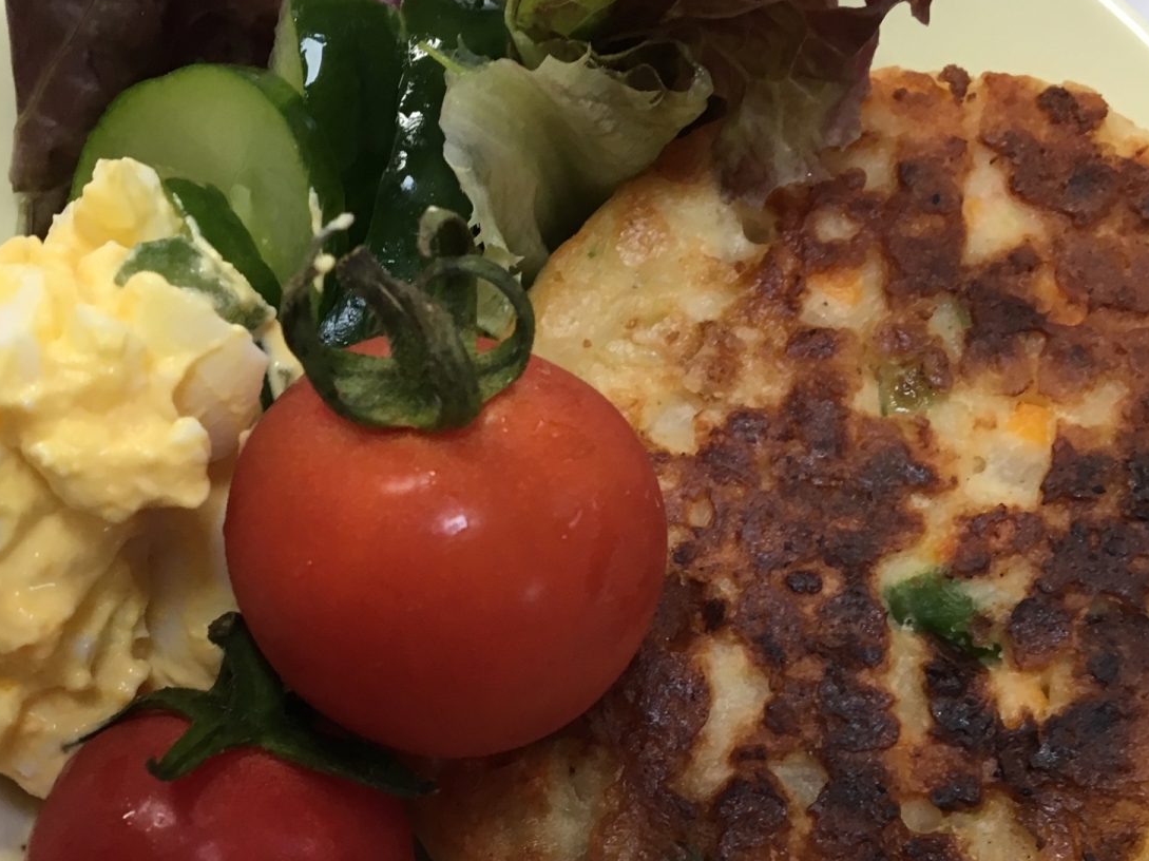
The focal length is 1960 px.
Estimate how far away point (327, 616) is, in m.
0.15
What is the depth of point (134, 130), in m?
0.19
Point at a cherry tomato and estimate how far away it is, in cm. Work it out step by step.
Pixel: (448, 561)
Edges: (233, 570), (664, 553)
Apparent size = √((664 - 233)² + (570 - 553)²) = 431 px
Real size ≈ 3.2 cm
Depth = focal length · real size / apparent size = 1960 · 3.2 / 431 = 14.6 cm
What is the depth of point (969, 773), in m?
0.17
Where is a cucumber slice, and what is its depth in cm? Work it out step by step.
Pixel: (227, 150)
Edges: (117, 97), (339, 205)
Apparent size = √((339 - 117)² + (205 - 97)²) = 247 px
Real size ≈ 2.3 cm
Depth = focal length · real size / apparent size = 1960 · 2.3 / 247 = 18.3 cm
